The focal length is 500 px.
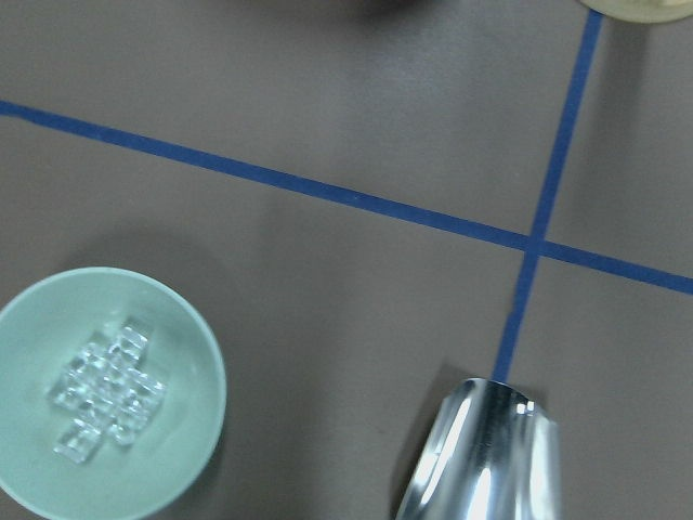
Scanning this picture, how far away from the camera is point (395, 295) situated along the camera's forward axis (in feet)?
1.05

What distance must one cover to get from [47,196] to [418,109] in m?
0.25

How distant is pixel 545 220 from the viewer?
321 mm

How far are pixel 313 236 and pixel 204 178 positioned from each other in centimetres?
8.0

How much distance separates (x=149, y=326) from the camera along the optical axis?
1.035ft

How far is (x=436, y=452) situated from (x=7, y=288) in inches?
11.36

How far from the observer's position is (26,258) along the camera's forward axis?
12.66 inches

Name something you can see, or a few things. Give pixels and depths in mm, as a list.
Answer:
- ice [104, 388]: 311 mm

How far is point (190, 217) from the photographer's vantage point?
322 millimetres

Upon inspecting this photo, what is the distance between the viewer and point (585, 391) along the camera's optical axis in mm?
317

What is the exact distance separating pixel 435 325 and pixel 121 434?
208mm

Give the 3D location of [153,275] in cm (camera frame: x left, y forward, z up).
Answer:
(12.5, 32.1, -1.1)

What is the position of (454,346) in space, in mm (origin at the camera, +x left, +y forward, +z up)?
(-68, 318, -56)

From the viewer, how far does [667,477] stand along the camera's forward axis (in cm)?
31.6

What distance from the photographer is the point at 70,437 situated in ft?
1.00
